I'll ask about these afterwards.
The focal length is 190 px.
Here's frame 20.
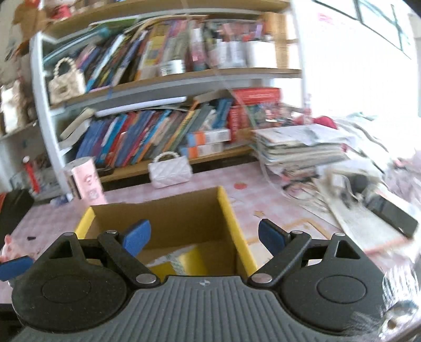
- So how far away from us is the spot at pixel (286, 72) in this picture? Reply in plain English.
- It's 24 in away.
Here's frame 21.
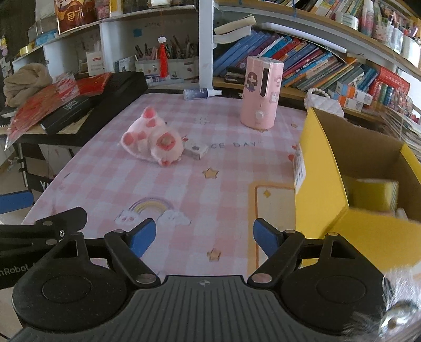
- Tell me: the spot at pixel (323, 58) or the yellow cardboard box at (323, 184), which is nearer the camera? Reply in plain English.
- the yellow cardboard box at (323, 184)
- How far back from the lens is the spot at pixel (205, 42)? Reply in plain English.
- Close to 19 in.
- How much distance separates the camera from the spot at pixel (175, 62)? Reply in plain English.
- Approximately 26 in.
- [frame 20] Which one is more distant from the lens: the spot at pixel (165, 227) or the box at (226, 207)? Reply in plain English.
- I think the spot at pixel (165, 227).
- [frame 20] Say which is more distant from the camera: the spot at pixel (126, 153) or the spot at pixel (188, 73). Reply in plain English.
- My answer is the spot at pixel (126, 153).
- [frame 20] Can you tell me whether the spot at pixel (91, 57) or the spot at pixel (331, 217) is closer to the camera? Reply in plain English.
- The spot at pixel (331, 217) is nearer.
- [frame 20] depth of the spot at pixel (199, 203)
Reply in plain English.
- It's roughly 13 in from the lens.
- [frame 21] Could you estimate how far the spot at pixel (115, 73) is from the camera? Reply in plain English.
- Roughly 24 in from the viewpoint.
